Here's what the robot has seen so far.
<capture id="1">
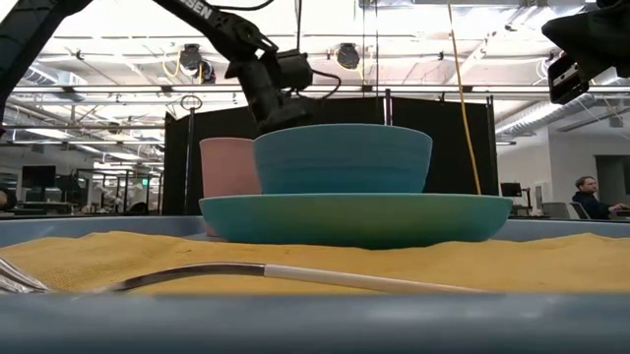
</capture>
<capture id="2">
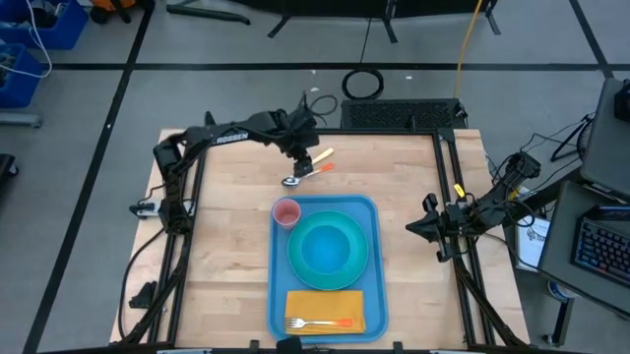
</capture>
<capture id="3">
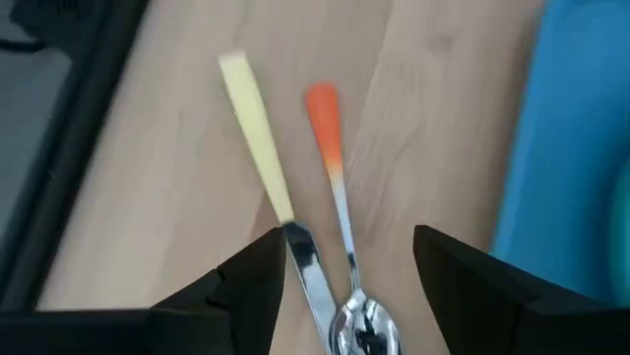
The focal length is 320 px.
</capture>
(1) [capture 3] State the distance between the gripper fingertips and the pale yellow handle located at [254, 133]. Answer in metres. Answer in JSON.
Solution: {"value_m": 0.114}
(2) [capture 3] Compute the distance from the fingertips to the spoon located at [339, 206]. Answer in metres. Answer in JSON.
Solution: {"value_m": 0.091}
